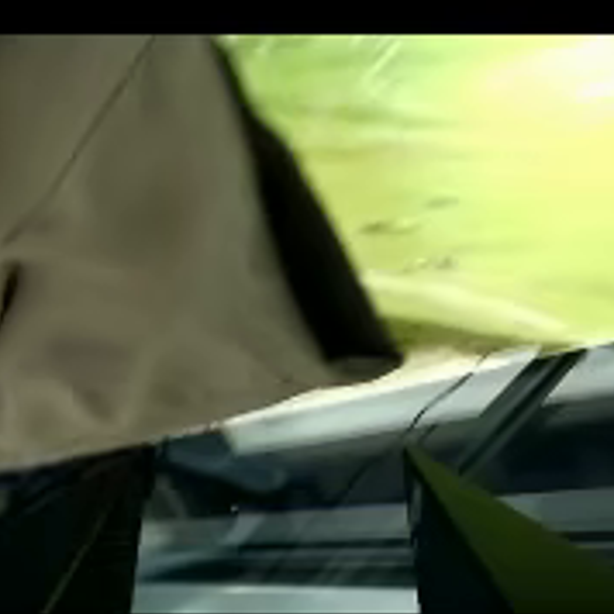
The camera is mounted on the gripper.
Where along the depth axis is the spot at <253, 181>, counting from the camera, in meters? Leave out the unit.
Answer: 0.229
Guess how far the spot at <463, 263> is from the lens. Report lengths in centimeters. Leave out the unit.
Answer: 22.1
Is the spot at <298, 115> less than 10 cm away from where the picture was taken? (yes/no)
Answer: No
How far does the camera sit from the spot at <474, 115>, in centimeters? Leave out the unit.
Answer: 20.6
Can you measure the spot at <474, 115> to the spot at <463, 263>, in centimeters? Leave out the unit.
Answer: 3.9
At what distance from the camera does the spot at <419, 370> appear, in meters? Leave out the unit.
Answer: 0.241
